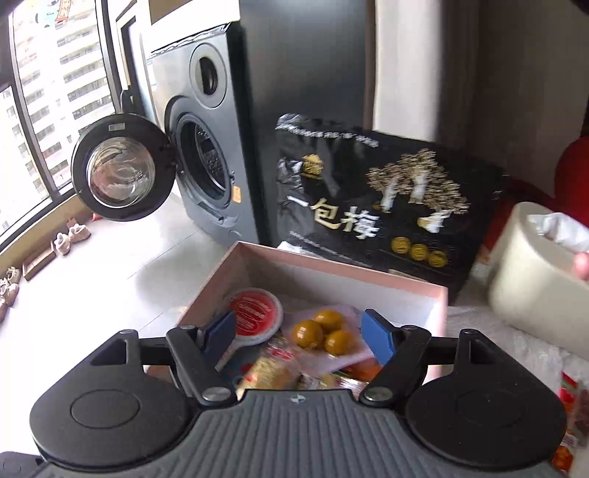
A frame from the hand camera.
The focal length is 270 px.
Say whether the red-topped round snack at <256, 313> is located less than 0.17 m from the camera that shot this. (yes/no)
no

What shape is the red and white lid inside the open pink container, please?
The red and white lid is round.

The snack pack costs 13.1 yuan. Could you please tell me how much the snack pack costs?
13.1 yuan.

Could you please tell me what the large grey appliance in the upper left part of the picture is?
It is a front-loading washing machine or dryer with its lower door open.

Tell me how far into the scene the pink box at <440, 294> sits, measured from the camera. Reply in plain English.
Around 0.203 m.

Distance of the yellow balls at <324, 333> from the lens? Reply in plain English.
It's 0.227 m away.

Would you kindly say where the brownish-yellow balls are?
In the pink box.

